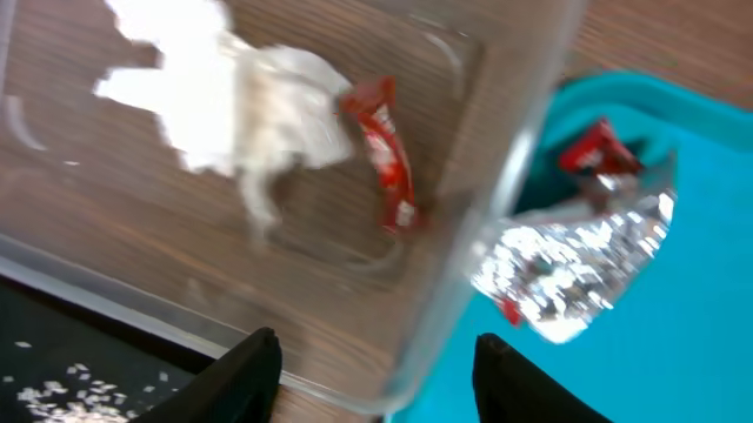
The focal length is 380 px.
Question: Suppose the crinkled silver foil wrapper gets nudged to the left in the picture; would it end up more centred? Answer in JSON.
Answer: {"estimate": "yes"}

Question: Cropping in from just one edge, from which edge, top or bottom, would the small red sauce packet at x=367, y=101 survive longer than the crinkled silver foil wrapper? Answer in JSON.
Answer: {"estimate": "bottom"}

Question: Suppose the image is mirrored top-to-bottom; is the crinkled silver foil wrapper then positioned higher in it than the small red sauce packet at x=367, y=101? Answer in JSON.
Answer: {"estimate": "yes"}

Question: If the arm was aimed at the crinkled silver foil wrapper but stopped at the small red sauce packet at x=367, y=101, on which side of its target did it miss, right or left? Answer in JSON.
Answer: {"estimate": "left"}

